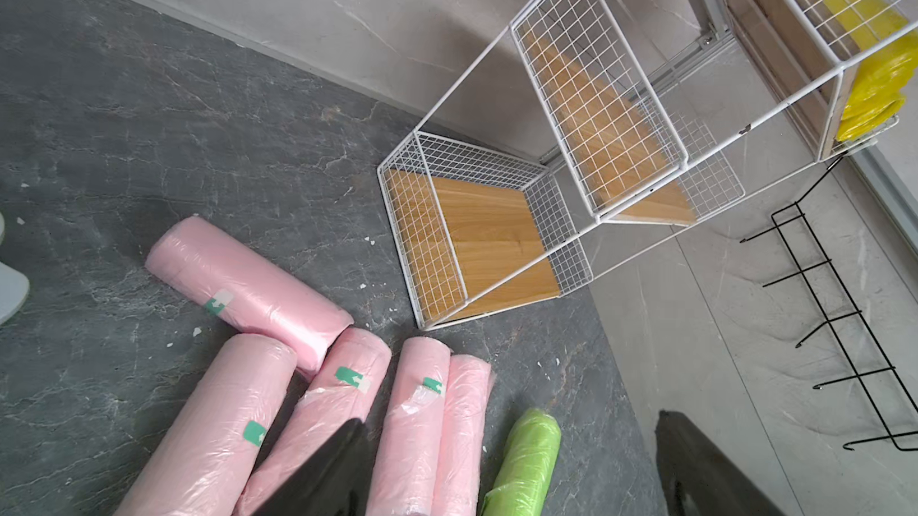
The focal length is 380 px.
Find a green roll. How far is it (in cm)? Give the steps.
Pixel: (514, 501)
Edges: (495, 483), (545, 497)
Size in pixels = √((545 − 495)² + (497 − 483)²) = 52 px
Real size ≈ 5.1 cm
Depth = focal length × real size / size in pixels = 380 × 5.1 / 52 = 37.3 cm
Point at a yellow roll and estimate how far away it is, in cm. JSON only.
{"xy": [858, 8], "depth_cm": 20.7}
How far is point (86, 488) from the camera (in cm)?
20.8
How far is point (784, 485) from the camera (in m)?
0.578
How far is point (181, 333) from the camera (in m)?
0.265
